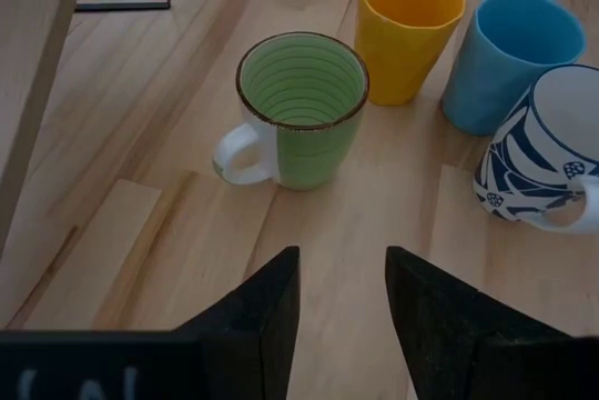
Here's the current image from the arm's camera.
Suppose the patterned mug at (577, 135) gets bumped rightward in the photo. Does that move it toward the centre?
no
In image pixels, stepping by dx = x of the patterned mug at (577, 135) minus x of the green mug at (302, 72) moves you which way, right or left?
right
